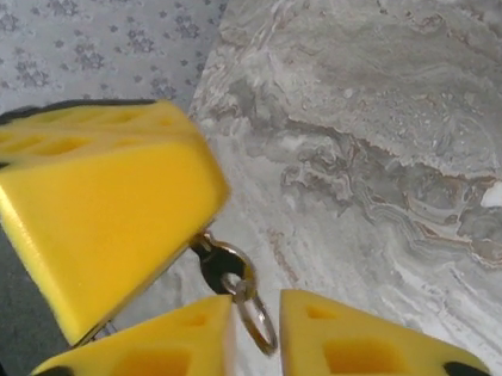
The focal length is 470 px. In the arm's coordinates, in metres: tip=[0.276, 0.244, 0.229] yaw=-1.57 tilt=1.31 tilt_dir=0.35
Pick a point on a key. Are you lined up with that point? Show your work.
Key: at (215, 264)
Where the gripper would land if it went straight down: (257, 314)
Gap right in the image ≈ -0.003 m
Gap up in the image ≈ 0.009 m
Image right, in the arm's axes = (cos(yaw), sin(yaw)) = (cos(-1.57), sin(-1.57)) = (0.001, -1.000)
Image up, in the arm's axes = (-sin(yaw), cos(yaw)) = (1.000, 0.001)
Move = gap right * image right + gap up * image up = -0.003 * (0.001, -1.000) + 0.009 * (1.000, 0.001) = (0.009, 0.003) m
Target = tip + move = (0.276, 0.244) + (0.009, 0.003) = (0.285, 0.247) m
Distance to move = sqrt(0.009^2 + 0.003^2) = 0.009 m
Lined up (within 0.02 m)? 0.009 < 0.02, so yes
